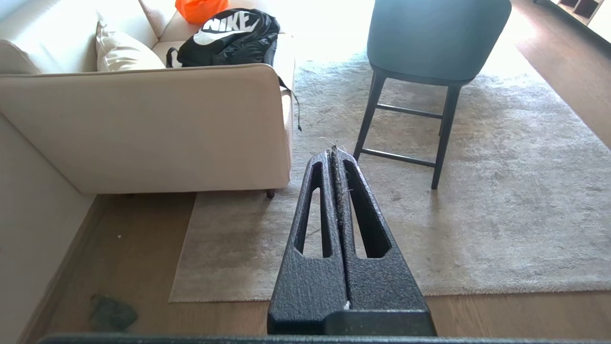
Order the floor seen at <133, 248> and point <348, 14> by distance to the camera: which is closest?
The floor seen at <133, 248>

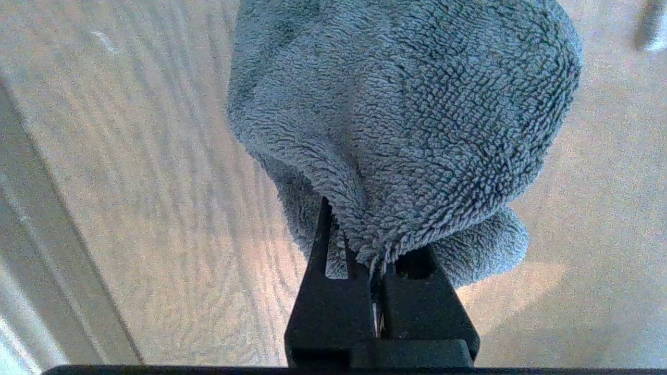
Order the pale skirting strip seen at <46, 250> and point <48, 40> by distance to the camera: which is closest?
Point <48, 40>

